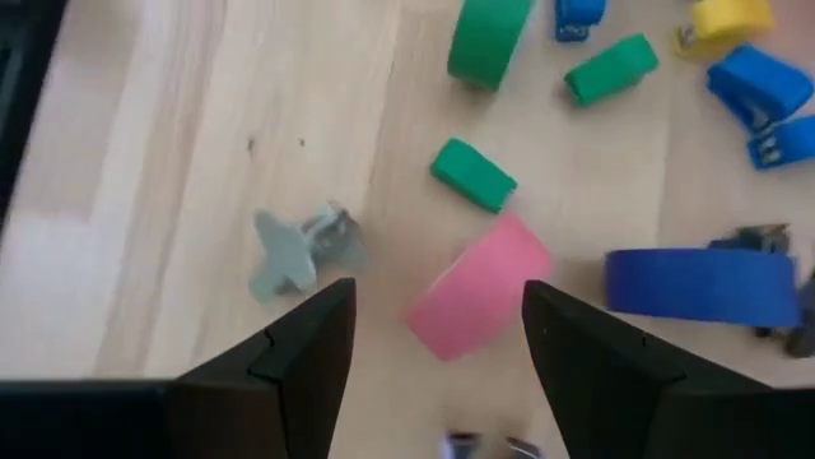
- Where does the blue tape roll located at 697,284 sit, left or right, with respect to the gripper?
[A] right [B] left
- [A] right
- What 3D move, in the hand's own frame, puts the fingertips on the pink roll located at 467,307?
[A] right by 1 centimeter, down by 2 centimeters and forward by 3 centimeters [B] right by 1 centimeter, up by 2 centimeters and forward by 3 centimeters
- [A] right by 1 centimeter, down by 2 centimeters and forward by 3 centimeters
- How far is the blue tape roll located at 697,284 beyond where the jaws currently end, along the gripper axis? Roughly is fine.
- 3 centimeters.
